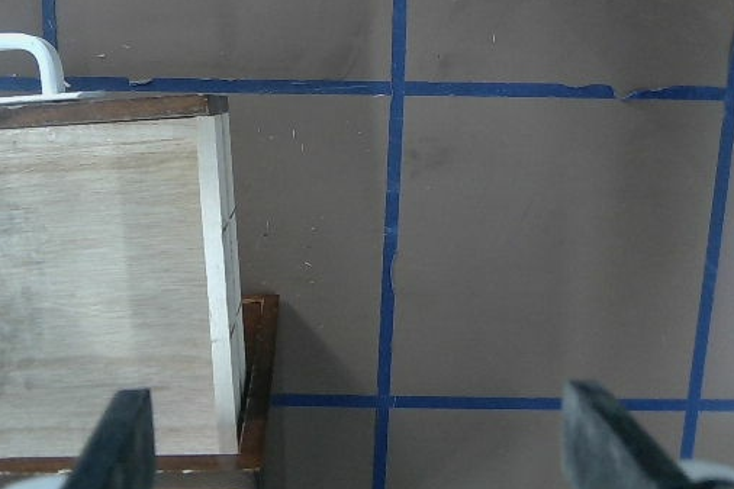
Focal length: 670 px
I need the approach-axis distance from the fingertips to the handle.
170 millimeters
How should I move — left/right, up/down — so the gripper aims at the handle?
137 millimeters left; 91 millimeters up
